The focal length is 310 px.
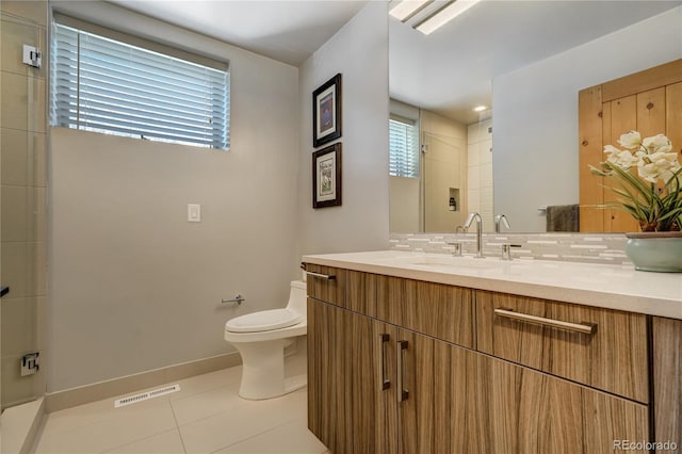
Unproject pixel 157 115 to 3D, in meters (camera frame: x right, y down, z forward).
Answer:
(-1.21, -0.74, 2.06)

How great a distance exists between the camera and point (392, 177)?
1791mm

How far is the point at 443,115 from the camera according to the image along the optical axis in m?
1.59

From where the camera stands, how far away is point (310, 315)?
55.2 inches

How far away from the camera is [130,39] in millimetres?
1956

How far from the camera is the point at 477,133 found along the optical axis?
1.43 metres

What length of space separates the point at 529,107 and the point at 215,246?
1997mm

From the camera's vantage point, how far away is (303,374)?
2.11 m

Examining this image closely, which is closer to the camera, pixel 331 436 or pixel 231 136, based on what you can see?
pixel 331 436

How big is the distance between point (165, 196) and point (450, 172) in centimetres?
176

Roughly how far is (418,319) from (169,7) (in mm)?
2253

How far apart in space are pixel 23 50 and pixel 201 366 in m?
2.04

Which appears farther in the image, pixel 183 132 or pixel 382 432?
pixel 183 132

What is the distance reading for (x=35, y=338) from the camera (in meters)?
1.65

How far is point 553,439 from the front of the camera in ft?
2.06

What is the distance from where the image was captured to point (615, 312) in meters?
0.55

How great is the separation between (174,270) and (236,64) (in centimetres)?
154

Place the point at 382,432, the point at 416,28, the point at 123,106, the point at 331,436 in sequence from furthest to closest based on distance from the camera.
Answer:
the point at 123,106 > the point at 416,28 > the point at 331,436 > the point at 382,432

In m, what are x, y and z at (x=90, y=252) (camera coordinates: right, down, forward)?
(-1.45, 0.14, 1.81)

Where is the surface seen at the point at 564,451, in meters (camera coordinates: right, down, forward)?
(0.44, 0.44, 0.62)

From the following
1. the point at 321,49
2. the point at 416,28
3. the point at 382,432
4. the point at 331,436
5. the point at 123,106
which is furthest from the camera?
the point at 321,49

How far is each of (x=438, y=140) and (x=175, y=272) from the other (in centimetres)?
183

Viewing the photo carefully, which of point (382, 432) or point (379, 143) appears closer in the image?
point (382, 432)
